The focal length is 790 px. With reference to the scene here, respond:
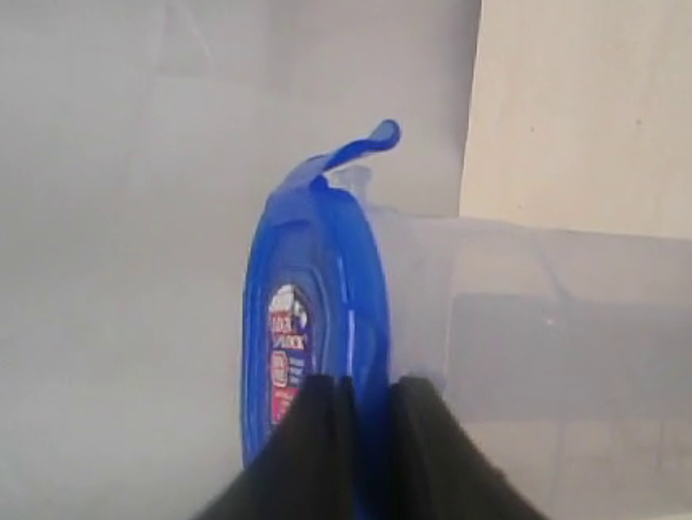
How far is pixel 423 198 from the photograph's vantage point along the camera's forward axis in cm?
48.7

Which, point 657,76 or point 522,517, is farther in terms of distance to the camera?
point 657,76

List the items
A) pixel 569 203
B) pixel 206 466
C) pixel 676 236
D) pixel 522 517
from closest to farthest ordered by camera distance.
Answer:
pixel 522 517 → pixel 676 236 → pixel 569 203 → pixel 206 466

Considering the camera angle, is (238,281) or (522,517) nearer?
(522,517)

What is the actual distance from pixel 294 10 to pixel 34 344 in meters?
0.233

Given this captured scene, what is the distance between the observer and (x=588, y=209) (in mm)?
363

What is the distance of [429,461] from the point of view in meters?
0.091

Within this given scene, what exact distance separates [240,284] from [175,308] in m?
0.038

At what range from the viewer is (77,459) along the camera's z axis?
0.442 meters

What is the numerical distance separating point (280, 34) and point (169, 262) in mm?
144

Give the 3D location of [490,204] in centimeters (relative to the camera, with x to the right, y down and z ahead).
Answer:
(8.4, -3.2, 45.4)

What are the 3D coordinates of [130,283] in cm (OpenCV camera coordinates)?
(-11.8, 1.3, 44.3)

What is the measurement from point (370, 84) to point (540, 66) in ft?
0.350

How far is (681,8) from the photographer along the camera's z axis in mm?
311

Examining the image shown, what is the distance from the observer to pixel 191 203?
448mm

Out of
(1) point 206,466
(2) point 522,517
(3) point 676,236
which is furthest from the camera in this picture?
(1) point 206,466

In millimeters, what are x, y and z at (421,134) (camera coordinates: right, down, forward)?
(46, -77, 483)

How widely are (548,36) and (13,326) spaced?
318 mm

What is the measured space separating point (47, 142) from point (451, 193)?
0.233 metres

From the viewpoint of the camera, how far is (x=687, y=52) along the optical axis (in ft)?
1.002

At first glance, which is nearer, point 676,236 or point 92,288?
point 676,236

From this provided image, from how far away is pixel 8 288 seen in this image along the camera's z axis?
1.396 feet

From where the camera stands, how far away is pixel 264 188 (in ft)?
1.504
